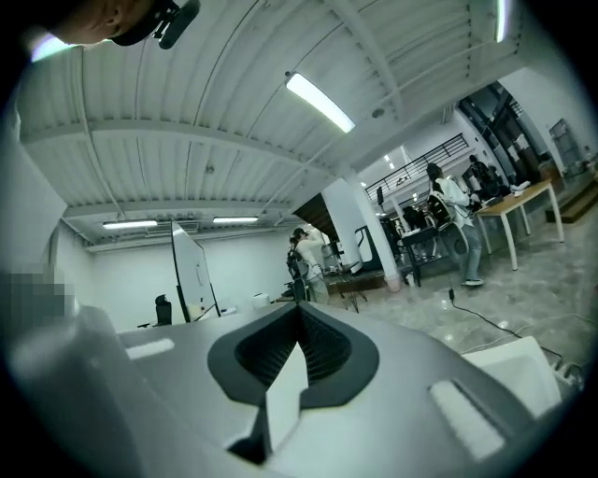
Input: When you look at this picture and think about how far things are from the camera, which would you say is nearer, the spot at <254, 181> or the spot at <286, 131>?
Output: spot at <286, 131>
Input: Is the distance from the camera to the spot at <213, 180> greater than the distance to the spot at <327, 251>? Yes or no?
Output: no
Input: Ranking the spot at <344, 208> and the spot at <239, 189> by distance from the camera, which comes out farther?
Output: spot at <344, 208>
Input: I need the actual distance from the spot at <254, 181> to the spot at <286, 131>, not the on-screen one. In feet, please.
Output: 4.2
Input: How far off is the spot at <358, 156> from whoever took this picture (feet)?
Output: 8.6
